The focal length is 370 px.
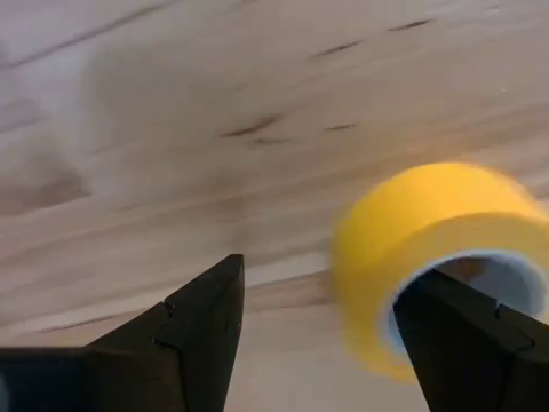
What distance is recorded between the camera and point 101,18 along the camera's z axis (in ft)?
0.26

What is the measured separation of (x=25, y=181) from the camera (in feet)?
0.33

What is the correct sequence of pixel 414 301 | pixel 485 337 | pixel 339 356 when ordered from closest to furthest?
pixel 485 337 < pixel 414 301 < pixel 339 356

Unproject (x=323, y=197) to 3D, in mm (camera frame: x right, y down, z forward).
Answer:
(14, -2, 103)

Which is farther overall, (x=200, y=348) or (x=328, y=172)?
(x=328, y=172)

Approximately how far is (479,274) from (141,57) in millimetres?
98

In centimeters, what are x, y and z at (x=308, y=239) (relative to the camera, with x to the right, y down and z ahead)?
(1.0, 1.0, 11.1)

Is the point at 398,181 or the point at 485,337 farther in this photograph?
the point at 398,181

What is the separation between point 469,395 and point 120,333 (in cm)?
6.2

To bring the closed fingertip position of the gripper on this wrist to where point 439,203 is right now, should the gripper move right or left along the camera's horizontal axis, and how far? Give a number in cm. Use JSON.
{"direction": "right", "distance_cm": 2.7}

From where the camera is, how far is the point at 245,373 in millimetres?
148

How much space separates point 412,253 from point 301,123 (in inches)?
1.60

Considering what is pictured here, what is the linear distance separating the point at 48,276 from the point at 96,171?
0.151ft

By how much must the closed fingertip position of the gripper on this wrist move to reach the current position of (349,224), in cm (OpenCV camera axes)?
(0.9, -1.5, -0.6)

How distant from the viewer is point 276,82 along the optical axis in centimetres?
8.6

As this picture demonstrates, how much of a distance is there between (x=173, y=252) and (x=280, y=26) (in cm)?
7.1

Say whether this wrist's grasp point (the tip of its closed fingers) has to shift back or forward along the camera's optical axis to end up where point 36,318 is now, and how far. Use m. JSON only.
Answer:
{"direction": "forward", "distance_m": 0.021}

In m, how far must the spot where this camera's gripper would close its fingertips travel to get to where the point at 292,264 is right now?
0.01

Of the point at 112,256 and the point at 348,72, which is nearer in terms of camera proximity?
the point at 348,72

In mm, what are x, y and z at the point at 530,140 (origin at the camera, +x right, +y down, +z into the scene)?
(66, -17, 94)

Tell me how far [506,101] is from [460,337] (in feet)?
0.19

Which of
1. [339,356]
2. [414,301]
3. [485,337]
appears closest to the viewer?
[485,337]

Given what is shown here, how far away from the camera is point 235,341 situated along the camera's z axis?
0.09m

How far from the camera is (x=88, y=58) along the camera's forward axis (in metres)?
0.08

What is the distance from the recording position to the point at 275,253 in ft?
0.38

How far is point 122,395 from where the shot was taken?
40 mm

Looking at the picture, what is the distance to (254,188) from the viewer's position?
102 millimetres
